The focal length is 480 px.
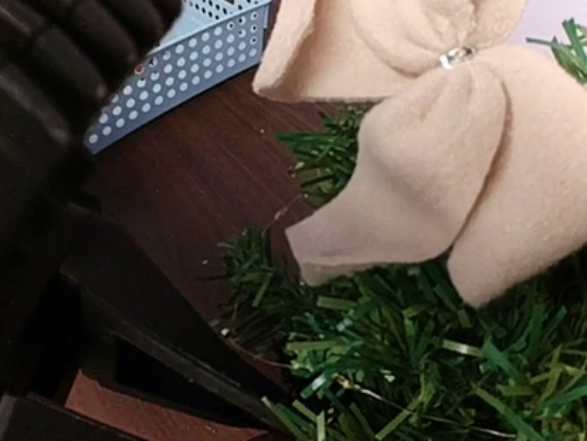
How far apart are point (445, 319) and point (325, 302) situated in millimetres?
27

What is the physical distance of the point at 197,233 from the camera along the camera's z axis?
1.274 ft

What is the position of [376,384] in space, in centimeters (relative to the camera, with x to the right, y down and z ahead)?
(1.9, 3.8, 10.7)

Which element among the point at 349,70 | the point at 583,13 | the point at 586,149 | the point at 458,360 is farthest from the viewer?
the point at 583,13

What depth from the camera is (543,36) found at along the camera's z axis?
48.6 cm

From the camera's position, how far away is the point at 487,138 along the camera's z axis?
87mm

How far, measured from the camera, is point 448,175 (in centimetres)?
9.0

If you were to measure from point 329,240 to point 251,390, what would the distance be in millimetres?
41

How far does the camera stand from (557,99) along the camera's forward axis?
0.075 metres

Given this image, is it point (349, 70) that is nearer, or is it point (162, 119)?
point (349, 70)

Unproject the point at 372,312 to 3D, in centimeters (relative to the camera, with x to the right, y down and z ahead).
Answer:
(1.7, 2.0, 10.3)

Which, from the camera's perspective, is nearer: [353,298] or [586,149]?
[586,149]

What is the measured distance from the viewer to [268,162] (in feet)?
1.430

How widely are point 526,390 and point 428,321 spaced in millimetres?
26

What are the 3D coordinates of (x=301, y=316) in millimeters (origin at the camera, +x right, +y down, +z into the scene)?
(2, 23, 114)

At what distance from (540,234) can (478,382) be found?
33mm

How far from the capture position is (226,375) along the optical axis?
10.9 centimetres

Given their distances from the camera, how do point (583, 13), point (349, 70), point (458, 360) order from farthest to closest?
point (583, 13)
point (349, 70)
point (458, 360)

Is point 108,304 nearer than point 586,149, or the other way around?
point 586,149

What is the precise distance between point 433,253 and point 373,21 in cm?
5.5

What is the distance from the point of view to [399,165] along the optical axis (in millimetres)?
99

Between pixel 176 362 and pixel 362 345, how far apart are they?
43 mm

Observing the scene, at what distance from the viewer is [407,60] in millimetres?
101
